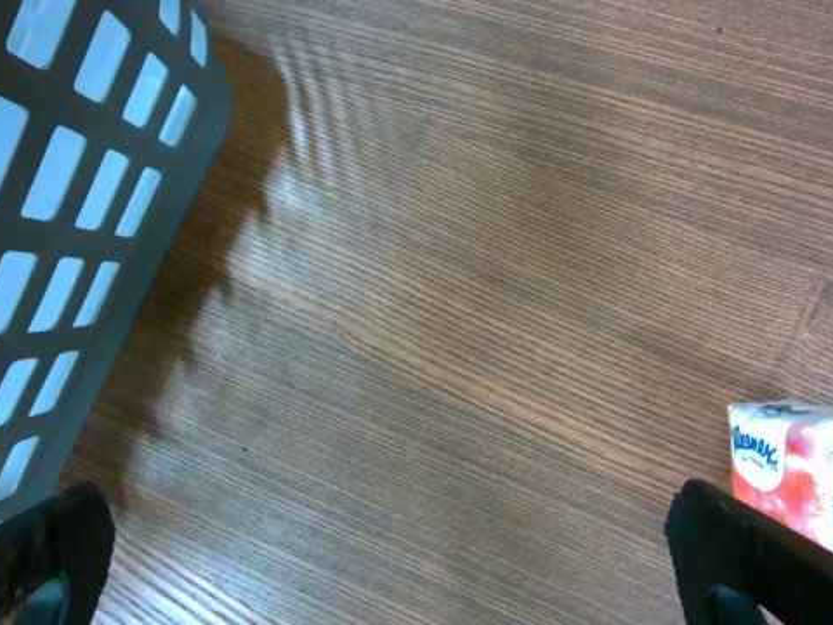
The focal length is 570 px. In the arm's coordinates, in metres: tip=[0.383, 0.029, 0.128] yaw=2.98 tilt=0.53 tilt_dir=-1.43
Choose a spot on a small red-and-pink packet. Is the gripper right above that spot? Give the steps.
Small red-and-pink packet: at (821, 459)
Going straight down, the gripper lands at: (448, 413)
Error right in the picture ≈ 0.113 m
Error up in the picture ≈ -0.003 m
Picture right, in the arm's axes = (cos(yaw), sin(yaw)) = (cos(2.98), sin(2.98)) = (-0.987, 0.161)
Picture up, in the arm's axes = (-sin(yaw), cos(yaw)) = (-0.161, -0.987)
Move = error right · picture right + error up · picture up = 0.113 · (-0.987, 0.161) + (-0.003) · (-0.161, -0.987) = (-0.111, 0.021) m
Target = tip + move = (0.383, 0.029) + (-0.111, 0.021) = (0.272, 0.050) m
Distance to move = √((-0.111)² + 0.021²) = 0.113 m
Lined up (within 0.02 m)? 0.113 ≥ 0.02, so no
